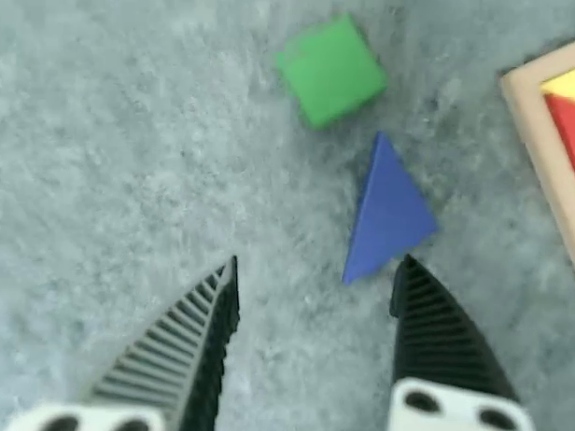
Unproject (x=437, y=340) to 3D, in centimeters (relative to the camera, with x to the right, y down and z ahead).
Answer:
(3.2, 2.7, 9.2)

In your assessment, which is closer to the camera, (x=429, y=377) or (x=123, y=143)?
(x=429, y=377)

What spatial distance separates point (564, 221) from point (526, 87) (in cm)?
5.8

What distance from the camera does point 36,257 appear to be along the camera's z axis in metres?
0.198

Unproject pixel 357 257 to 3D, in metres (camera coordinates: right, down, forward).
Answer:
(0.030, 0.018, 0.180)

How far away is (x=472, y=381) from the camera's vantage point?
0.080 metres

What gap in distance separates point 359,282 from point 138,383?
128mm

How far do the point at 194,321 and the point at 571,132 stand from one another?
16.6 cm

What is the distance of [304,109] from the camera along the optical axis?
176mm

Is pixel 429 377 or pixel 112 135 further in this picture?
pixel 112 135

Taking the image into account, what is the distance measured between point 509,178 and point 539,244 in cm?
3.3

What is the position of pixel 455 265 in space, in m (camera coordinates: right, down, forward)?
(0.075, 0.022, 0.190)

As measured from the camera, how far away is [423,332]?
3.71 inches

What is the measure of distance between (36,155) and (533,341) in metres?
0.242

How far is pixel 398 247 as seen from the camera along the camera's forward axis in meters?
0.179

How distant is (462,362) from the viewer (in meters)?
0.085

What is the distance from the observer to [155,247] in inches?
7.68

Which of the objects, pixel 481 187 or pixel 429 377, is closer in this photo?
pixel 429 377

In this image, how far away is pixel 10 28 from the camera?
0.619ft

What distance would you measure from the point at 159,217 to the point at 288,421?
11.5 centimetres

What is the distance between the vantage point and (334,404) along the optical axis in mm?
200
